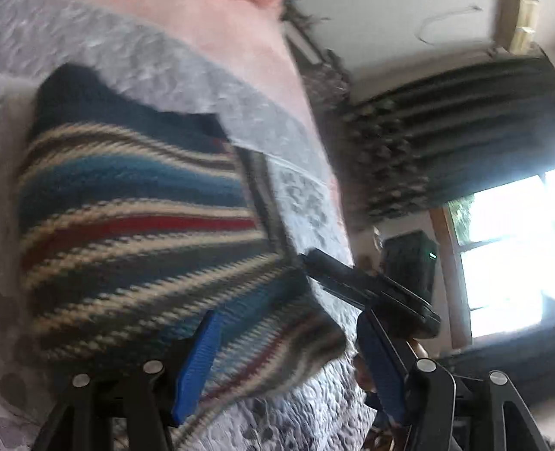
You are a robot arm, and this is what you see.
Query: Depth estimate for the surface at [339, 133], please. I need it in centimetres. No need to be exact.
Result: ~256 cm
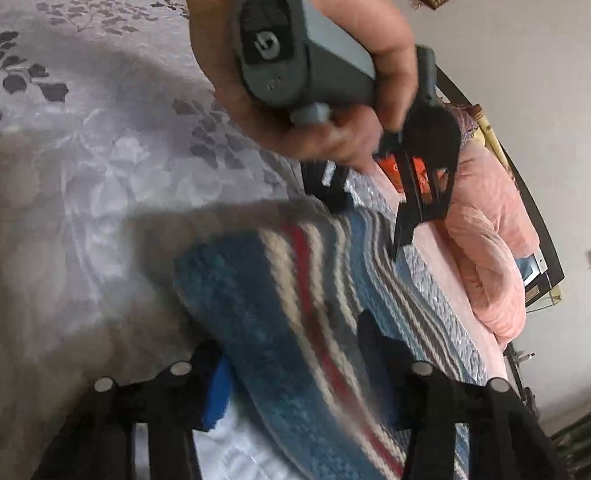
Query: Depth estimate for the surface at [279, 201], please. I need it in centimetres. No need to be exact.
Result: ~24 cm
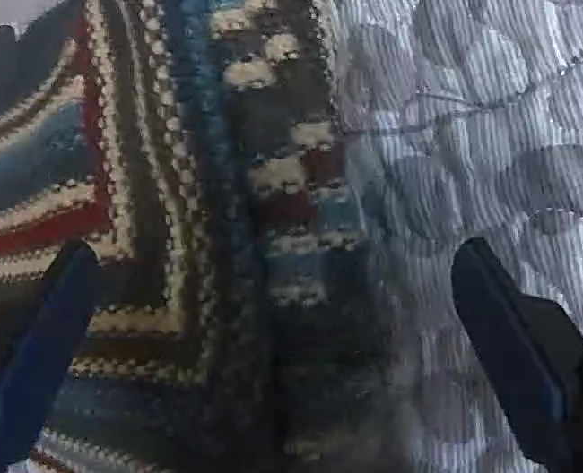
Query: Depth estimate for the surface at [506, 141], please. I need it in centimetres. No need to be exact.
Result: ~13 cm
